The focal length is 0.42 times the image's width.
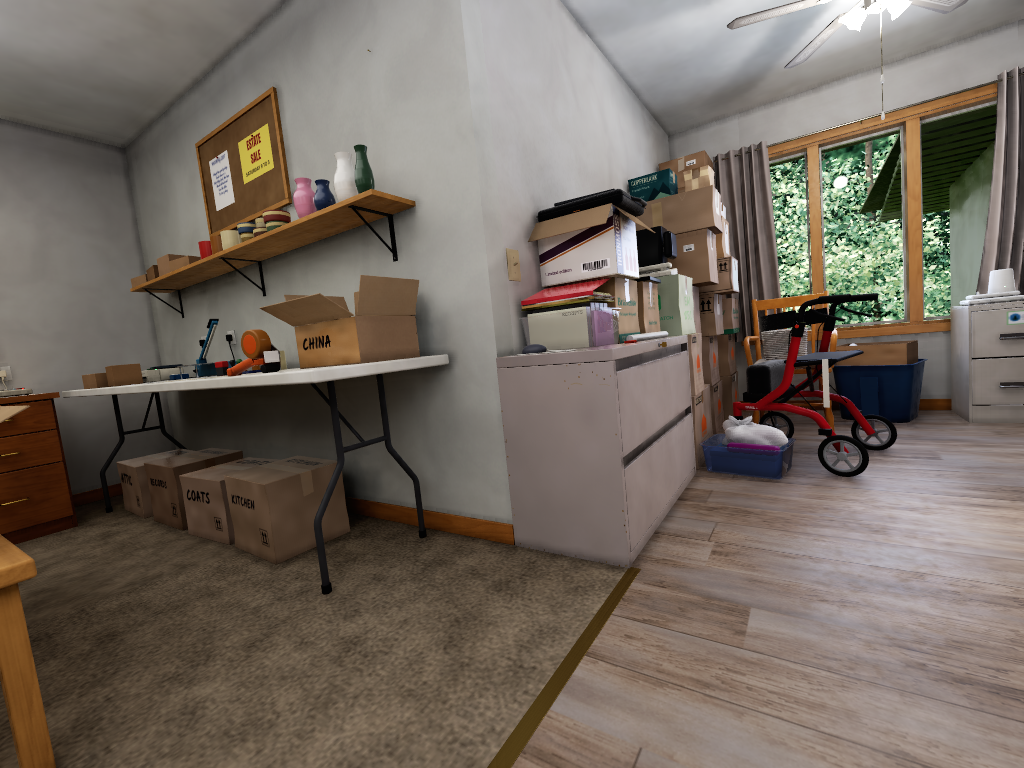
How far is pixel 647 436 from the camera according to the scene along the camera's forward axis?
169.5 centimetres

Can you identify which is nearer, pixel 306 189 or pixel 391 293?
pixel 391 293

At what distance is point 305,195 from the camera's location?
189.1cm

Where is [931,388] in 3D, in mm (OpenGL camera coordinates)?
(3001, -32, -3222)

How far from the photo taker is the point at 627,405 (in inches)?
59.97

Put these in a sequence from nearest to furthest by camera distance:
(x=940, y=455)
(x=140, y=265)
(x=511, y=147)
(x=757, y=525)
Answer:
(x=757, y=525), (x=511, y=147), (x=940, y=455), (x=140, y=265)

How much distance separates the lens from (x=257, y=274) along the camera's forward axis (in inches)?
98.44

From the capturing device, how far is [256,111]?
2288mm

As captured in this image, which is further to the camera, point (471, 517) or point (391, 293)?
point (471, 517)

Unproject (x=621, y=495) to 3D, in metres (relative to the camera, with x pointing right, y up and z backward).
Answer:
(0.357, -0.364, -1.470)

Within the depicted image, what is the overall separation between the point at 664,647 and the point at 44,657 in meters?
1.768

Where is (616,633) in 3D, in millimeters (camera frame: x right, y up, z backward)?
(273, -651, -1175)

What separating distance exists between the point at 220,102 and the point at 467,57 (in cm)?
174.0

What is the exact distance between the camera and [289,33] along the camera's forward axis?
2.089m

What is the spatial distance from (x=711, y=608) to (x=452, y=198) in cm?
159.7

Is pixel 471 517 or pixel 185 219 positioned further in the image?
pixel 185 219

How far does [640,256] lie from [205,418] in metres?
3.047

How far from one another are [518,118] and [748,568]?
1.885 m

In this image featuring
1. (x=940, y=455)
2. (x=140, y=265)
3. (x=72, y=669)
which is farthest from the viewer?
(x=140, y=265)

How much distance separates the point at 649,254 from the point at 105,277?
3.645m

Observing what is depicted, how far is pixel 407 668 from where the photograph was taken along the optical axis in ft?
3.685

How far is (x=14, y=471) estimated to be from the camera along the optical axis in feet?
7.640

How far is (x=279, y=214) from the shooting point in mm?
2014
